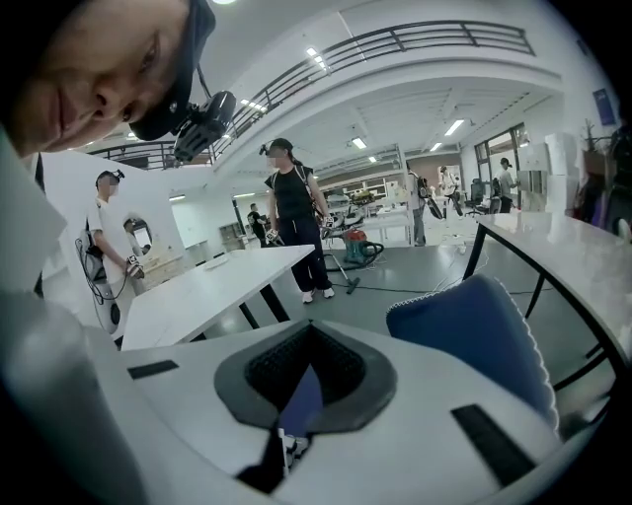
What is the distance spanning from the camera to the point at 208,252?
182.03 inches

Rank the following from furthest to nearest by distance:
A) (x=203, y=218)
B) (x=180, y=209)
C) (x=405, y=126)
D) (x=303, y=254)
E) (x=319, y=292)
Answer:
1. (x=203, y=218)
2. (x=180, y=209)
3. (x=405, y=126)
4. (x=319, y=292)
5. (x=303, y=254)

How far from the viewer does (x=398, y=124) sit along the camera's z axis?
116.34 inches

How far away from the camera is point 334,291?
5.170ft

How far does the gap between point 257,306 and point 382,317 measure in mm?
1344

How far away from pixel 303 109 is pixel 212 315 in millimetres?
3015

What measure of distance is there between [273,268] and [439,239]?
357.3cm

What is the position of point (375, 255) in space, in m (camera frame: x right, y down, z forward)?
(0.792, 0.096, 1.875)

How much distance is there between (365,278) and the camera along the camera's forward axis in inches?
64.30

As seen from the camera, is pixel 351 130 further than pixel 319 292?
Yes

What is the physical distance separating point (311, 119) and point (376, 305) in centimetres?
297.7

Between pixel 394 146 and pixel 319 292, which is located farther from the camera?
pixel 394 146

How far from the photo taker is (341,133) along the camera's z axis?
332.7cm

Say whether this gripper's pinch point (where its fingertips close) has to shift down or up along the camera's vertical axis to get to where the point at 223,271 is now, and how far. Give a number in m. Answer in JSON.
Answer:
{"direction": "down", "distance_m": 0.044}

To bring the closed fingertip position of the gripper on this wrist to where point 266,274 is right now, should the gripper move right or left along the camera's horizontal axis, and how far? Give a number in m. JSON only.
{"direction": "left", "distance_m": 0.141}

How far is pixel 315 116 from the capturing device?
2063 millimetres

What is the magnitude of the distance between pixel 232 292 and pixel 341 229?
2.464 meters

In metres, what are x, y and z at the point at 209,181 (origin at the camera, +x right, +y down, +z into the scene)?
(-3.308, -2.096, 3.881)

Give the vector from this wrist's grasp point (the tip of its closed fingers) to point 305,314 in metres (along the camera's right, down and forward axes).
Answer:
(-0.085, 0.569, 1.236)

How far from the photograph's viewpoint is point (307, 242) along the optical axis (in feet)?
4.351

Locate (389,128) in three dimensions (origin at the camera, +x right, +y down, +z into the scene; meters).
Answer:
(2.048, -3.318, 3.203)

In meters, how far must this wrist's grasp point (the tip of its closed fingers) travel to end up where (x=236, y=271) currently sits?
0.510

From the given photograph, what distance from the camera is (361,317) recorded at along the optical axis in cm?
112.2

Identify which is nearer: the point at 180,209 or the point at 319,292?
the point at 319,292

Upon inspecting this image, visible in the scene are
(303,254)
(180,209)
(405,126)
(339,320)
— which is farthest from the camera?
(180,209)

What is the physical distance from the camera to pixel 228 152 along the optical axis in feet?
9.985

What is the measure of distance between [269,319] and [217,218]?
5.185 m
